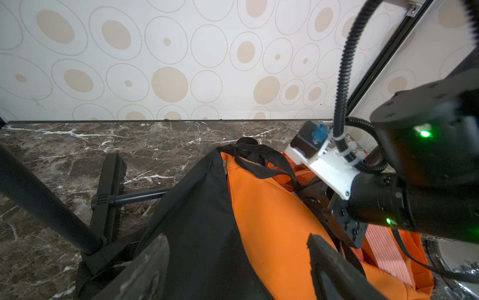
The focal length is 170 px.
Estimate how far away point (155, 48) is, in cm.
43.9
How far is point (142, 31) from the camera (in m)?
0.41
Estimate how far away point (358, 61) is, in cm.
64.4
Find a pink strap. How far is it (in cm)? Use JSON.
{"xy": [390, 260], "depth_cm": 27.6}
